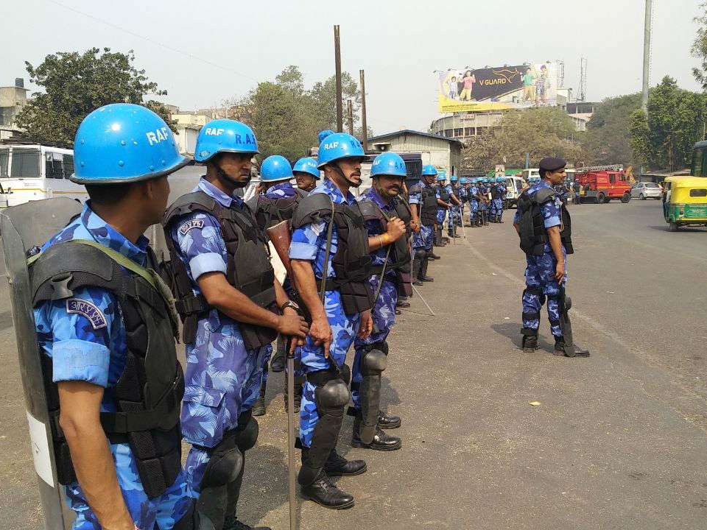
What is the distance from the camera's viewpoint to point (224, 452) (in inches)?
110

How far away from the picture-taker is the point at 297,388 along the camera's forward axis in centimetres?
525

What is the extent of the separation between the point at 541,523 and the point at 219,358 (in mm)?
1820

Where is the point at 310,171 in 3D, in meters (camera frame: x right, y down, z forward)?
(-0.48, -1.03, 7.26)

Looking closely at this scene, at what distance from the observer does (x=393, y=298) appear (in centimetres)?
462

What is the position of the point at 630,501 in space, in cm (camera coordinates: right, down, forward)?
(146, 125, 351)

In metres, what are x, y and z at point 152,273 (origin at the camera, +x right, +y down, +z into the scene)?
(-0.56, 0.02, 1.81)

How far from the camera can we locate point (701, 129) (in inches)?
2392

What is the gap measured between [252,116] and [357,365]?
51113 mm

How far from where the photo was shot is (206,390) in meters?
2.79

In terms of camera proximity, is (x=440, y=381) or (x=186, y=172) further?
(x=186, y=172)

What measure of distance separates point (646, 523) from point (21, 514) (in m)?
3.20

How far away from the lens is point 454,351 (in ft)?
22.2

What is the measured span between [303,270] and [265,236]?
36cm

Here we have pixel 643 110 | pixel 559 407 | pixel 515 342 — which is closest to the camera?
pixel 559 407

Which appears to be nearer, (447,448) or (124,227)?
(124,227)

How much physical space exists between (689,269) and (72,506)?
12.4 m

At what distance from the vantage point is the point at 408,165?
2038cm

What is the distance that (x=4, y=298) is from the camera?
9.39m

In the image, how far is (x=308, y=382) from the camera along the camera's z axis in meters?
3.61

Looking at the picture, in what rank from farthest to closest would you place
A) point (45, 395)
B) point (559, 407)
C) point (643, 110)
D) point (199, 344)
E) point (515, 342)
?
point (643, 110), point (515, 342), point (559, 407), point (199, 344), point (45, 395)

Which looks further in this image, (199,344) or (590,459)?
(590,459)

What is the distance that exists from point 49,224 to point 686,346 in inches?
256
